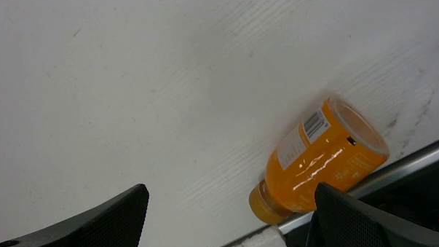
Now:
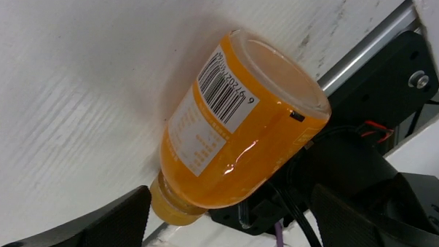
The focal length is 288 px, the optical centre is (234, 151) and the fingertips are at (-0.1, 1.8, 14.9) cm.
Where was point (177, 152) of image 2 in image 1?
[278, 154]
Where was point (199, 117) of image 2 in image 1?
[297, 134]
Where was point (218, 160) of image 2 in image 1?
[298, 161]
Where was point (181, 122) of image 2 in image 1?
[286, 139]
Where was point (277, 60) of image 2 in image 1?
[362, 123]
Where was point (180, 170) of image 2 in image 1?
[275, 166]
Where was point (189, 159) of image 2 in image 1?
[283, 159]
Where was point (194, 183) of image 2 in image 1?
[280, 177]
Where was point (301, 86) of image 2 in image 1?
[368, 136]
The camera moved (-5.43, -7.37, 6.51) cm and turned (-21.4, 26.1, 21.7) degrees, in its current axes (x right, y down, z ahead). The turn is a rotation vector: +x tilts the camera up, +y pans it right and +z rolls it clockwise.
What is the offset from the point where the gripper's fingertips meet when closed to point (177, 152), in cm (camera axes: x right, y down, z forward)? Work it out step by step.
Match in image 1: (278, 154)
Lens distortion: small
Without the rotation = (278, 154) rotated by (21.4, -26.1, -21.7) degrees = (119, 48)
Disparity in y = 48 - 152 = -104 px
Pixels from centre = 48 - 151 = -103 px
Depth = (focal length * move down - pixels from centre * move ahead) / disparity = (288 * (-7.37) - (-103) * 6.51) / (-104) = (-2122.56 - (-670.53)) / (-104) = -1452.03 / (-104) = 14.0 cm
Right of the camera = (x - centre x) * depth / focal length = (177 - 234) * 14.0 / 288 = -2.8 cm
Down from the camera = (y - centre y) * depth / focal length = (152 - 151) * 14.0 / 288 = 0.0 cm
Offset = (right, down, depth) - fingertips = (-2.8, 0.0, 14.0) - (-0.1, 1.8, 14.9) = (-2.7, -1.8, -0.9) cm
Between the fingers? no
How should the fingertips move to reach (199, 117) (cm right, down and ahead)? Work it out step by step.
Match in image 1: (297, 134)
Lens distortion: small
Without the rotation = (297, 134) rotated by (21.4, -26.1, -21.7) degrees = (130, 19)
Disparity in y = 19 - 117 = -98 px
Pixels from centre = 19 - 151 = -132 px
Depth = (focal length * move down - pixels from centre * move ahead) / disparity = (288 * (-7.37) - (-132) * 6.51) / (-98) = (-2122.56 - (-859.32)) / (-98) = -1263.24 / (-98) = 12.9 cm
Right of the camera = (x - centre x) * depth / focal length = (199 - 234) * 12.9 / 288 = -1.6 cm
Down from the camera = (y - centre y) * depth / focal length = (117 - 151) * 12.9 / 288 = -1.5 cm
Offset = (right, down, depth) - fingertips = (-1.6, -1.5, 12.9) - (-0.1, 1.8, 14.9) = (-1.5, -3.3, -2.0) cm
Between the fingers? no
